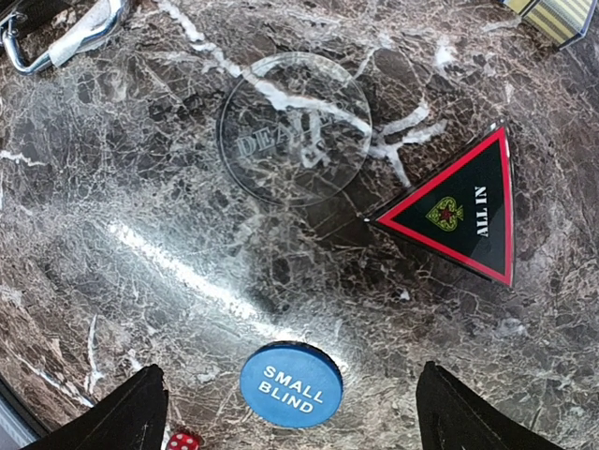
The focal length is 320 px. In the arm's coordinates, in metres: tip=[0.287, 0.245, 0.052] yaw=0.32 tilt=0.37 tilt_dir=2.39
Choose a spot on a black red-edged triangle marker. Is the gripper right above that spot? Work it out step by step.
Black red-edged triangle marker: pixel (459, 215)
Where the gripper would land: (309, 334)
Offset right in the image ~ 0.057 m
Offset up in the image ~ 0.053 m
Image right, in the arm's axes = (cos(yaw), sin(yaw)) = (cos(0.32), sin(0.32)) = (0.949, 0.315)
Image up, in the arm's axes = (-sin(yaw), cos(yaw)) = (-0.315, 0.949)
Move = offset right * image right + offset up * image up = 0.057 * (0.949, 0.315) + 0.053 * (-0.315, 0.949) = (0.037, 0.068) m
Goal = tip + move = (0.287, 0.245) + (0.037, 0.068) = (0.324, 0.313) m
Distance to move = sqrt(0.037**2 + 0.068**2) = 0.077 m
Lined up (within 0.02 m)? 0.077 >= 0.02, so no
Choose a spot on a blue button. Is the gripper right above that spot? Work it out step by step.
Blue button: pixel (292, 383)
Where the gripper would land: (309, 334)
Offset right in the image ~ -0.007 m
Offset up in the image ~ -0.025 m
Image right, in the arm's axes = (cos(yaw), sin(yaw)) = (cos(0.32), sin(0.32)) = (0.949, 0.315)
Image up, in the arm's axes = (-sin(yaw), cos(yaw)) = (-0.315, 0.949)
Move = offset right * image right + offset up * image up = -0.007 * (0.949, 0.315) + (-0.025) * (-0.315, 0.949) = (0.001, -0.026) m
Goal = tip + move = (0.287, 0.245) + (0.001, -0.026) = (0.288, 0.219) m
Distance to move = sqrt(0.001**2 + (-0.026)**2) = 0.026 m
Lined up (within 0.02 m)? 0.026 >= 0.02, so no
